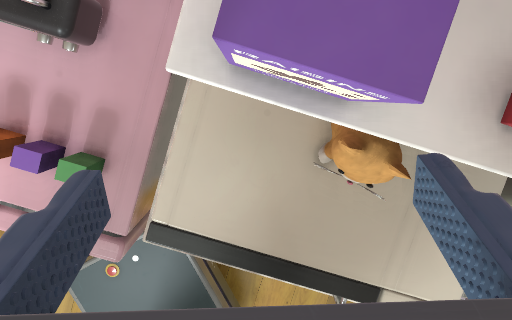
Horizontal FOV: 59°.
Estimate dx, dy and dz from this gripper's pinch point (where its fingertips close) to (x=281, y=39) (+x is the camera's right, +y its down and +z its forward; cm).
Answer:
(0.9, -5.7, 1.6)

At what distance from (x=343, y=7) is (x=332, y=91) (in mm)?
95

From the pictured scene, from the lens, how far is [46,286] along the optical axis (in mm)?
119

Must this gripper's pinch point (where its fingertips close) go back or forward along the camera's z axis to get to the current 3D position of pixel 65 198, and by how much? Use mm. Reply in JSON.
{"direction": "back", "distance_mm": 21}

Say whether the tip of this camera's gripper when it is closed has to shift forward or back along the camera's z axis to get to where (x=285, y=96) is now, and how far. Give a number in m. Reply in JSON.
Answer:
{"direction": "forward", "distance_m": 0.158}

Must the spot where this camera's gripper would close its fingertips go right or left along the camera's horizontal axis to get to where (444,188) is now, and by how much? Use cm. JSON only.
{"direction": "right", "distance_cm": 5.5}

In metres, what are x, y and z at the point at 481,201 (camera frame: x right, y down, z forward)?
(0.062, 0.011, 0.124)

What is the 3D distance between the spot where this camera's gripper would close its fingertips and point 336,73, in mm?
57

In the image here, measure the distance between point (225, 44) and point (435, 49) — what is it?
85 mm

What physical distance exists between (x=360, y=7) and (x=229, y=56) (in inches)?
3.53

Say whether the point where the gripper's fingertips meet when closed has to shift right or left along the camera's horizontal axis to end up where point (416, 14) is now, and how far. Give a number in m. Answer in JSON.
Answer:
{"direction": "right", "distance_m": 0.063}

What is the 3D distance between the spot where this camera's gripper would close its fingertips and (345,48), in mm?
67

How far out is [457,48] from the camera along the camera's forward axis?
1.046ft

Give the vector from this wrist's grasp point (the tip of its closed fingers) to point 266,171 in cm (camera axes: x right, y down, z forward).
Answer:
(1.4, 0.6, 46.0)

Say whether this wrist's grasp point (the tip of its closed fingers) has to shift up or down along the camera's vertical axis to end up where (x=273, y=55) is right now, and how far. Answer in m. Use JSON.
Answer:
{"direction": "up", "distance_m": 0.051}

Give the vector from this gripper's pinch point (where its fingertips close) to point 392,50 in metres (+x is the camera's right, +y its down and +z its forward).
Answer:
(0.054, -0.053, 0.017)

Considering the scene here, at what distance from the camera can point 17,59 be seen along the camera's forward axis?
871 millimetres

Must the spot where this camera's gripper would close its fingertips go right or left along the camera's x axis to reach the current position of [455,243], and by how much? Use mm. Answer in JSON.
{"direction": "right", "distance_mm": 54}

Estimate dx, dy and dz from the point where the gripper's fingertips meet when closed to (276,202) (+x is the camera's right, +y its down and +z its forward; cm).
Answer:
(2.8, 5.0, 46.6)

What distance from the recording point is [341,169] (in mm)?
489
